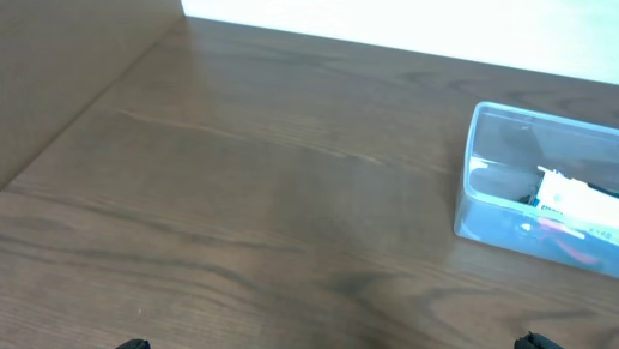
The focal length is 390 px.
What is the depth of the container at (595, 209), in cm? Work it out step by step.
Actual size: about 19.6 cm
Endpoints: (583, 268), (613, 128)
Size in the image = sqrt((613 - 583)^2 + (268 - 128)^2) = 143 px
Distance = focal length * actual size / size in the image = 390 * 19.6 / 143 = 53.5 cm
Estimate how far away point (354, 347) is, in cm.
42.6
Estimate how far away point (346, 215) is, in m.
0.537
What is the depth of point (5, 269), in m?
0.468
